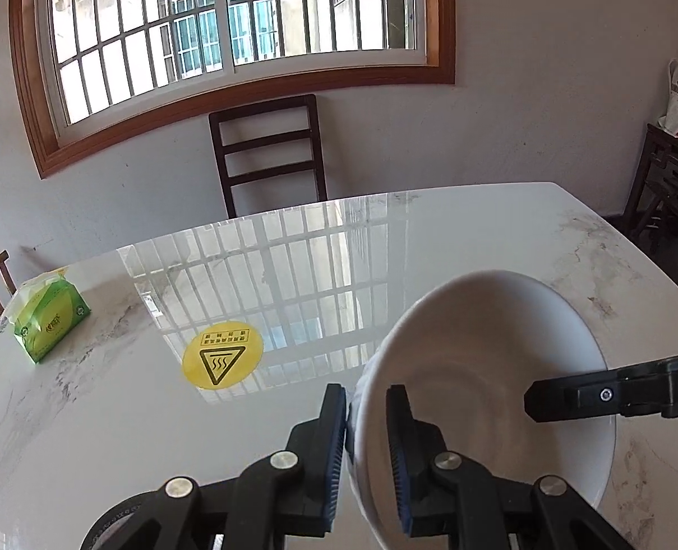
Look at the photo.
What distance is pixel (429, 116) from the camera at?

around 44.3 inches

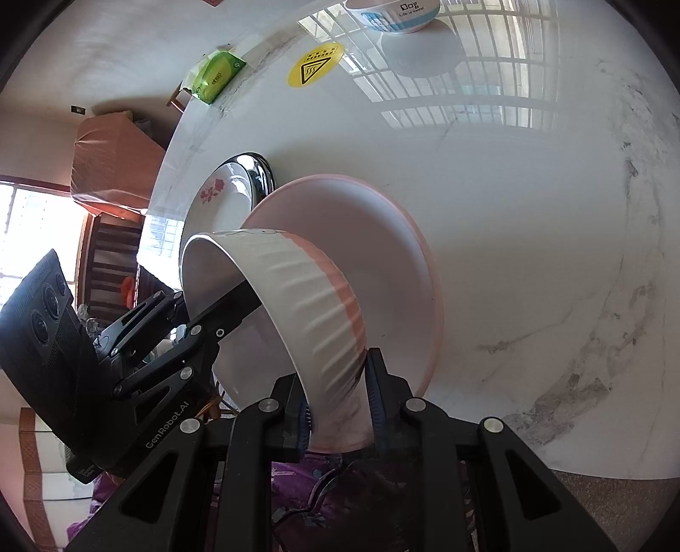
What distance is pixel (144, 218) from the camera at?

around 76.3 inches

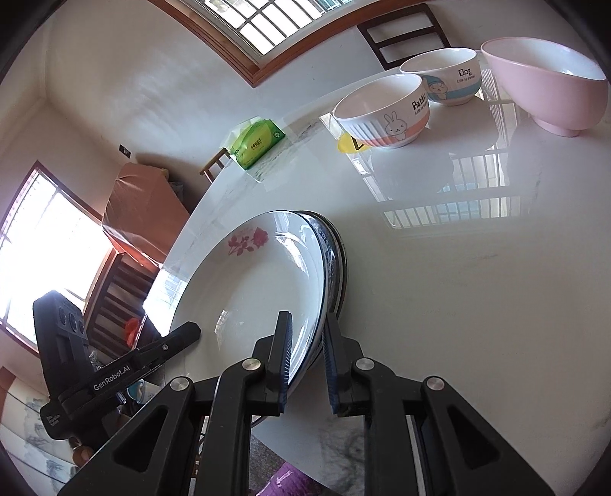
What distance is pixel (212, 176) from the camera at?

around 63.3 inches

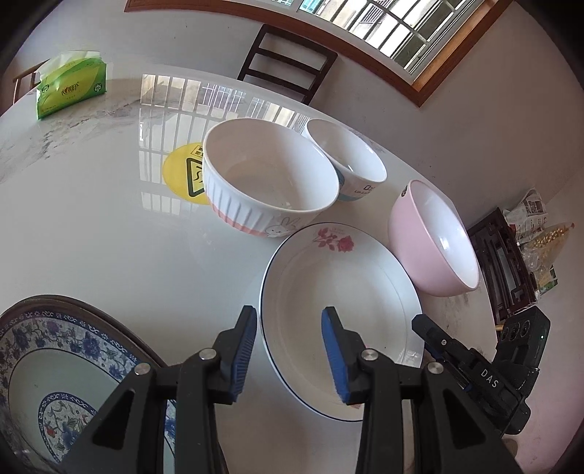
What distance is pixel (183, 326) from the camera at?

around 5.2 inches

